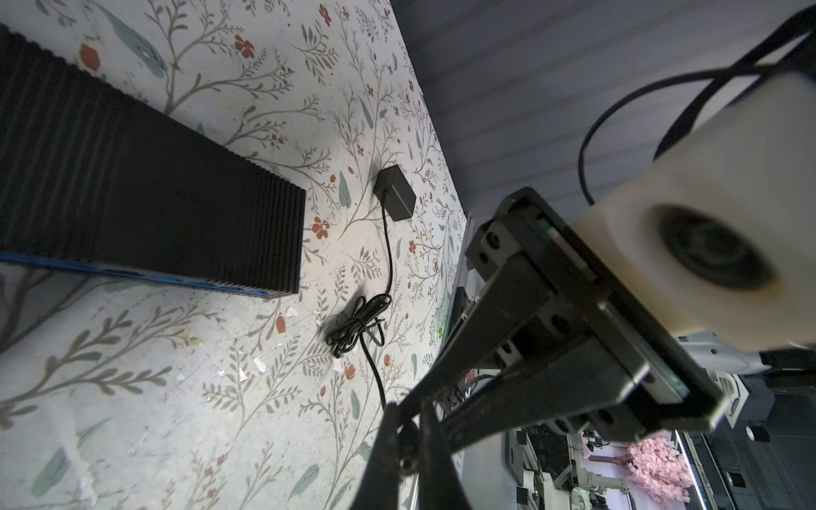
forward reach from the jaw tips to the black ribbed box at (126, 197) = 4.8 cm.
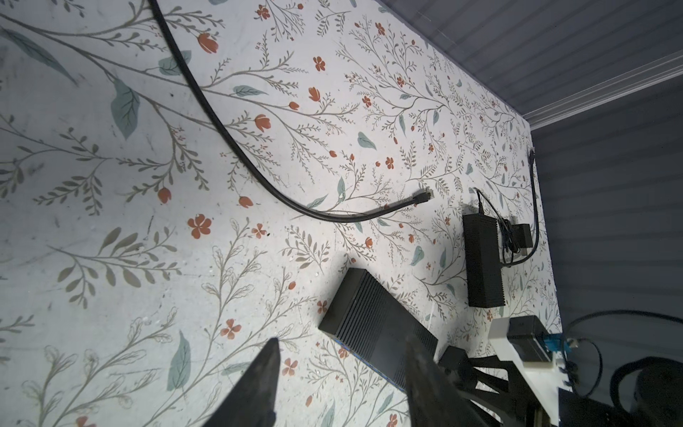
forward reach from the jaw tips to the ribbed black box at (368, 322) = 10.3 cm.
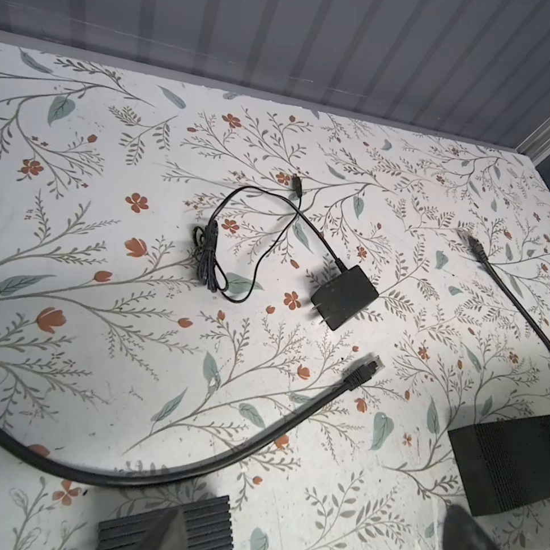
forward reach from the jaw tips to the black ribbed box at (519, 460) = 18.2 cm.
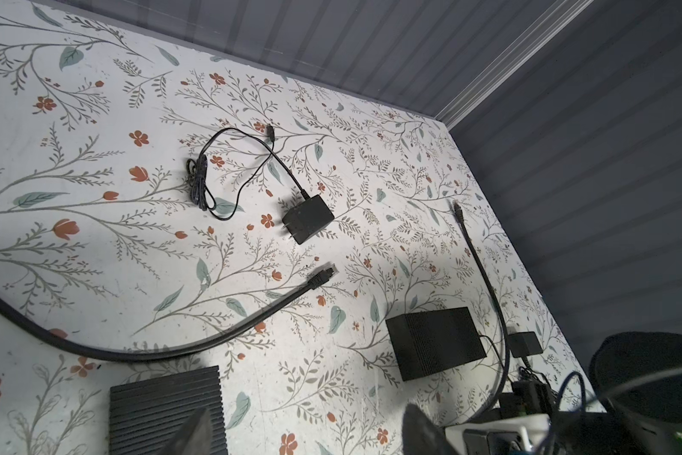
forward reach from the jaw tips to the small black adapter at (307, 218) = 24.0 cm.
